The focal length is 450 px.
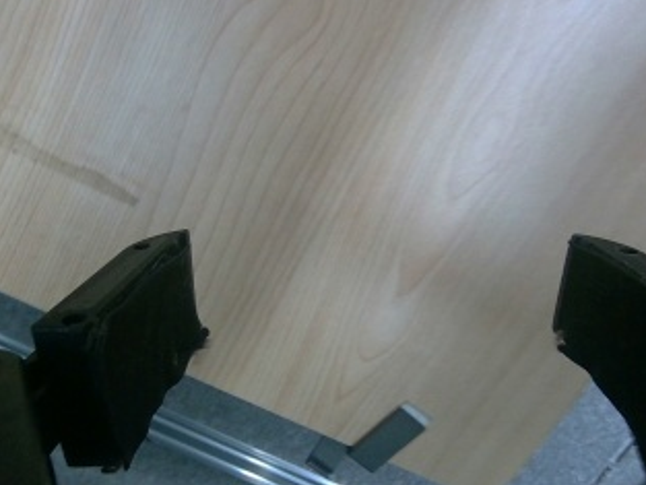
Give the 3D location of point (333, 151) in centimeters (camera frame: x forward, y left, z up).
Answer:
(21.4, -0.5, 4.3)

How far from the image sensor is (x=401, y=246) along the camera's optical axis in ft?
0.736

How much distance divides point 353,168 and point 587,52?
116 millimetres

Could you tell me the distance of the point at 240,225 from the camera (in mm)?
226

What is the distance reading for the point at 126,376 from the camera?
71mm

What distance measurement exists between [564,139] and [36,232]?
26.8 centimetres

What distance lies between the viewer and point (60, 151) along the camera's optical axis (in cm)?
22.2

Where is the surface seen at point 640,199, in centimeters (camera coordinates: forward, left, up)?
(21.1, -15.4, 2.1)

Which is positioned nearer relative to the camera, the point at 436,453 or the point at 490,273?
the point at 490,273

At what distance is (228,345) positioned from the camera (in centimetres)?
24.6

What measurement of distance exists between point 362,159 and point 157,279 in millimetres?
149

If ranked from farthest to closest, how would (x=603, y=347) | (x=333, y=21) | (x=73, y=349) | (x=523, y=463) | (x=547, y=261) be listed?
(x=523, y=463)
(x=547, y=261)
(x=333, y=21)
(x=603, y=347)
(x=73, y=349)

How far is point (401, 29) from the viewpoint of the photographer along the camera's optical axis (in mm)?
197

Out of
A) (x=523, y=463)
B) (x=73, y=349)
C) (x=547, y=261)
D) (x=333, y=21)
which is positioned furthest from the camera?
(x=523, y=463)

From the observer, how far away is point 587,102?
0.201 m

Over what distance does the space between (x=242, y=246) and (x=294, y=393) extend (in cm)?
8.9

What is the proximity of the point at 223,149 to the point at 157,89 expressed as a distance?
4.0cm

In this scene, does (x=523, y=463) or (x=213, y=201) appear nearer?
(x=213, y=201)

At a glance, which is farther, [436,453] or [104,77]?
[436,453]

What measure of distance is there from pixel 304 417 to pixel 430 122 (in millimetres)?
173

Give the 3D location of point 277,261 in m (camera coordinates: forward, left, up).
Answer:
(0.230, 0.023, -0.009)

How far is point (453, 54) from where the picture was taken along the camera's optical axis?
0.652 ft

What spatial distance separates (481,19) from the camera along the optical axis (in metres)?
0.194
